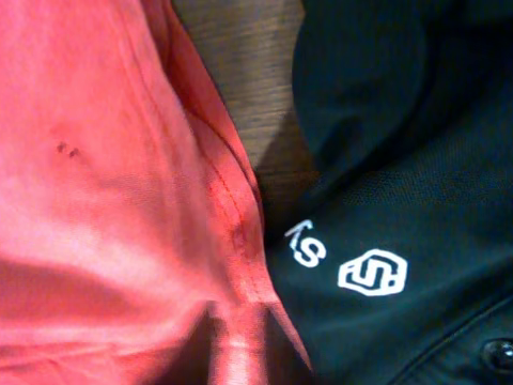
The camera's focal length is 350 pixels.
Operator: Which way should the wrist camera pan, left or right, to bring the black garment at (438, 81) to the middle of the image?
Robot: right
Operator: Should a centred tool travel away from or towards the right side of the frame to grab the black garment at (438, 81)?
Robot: towards
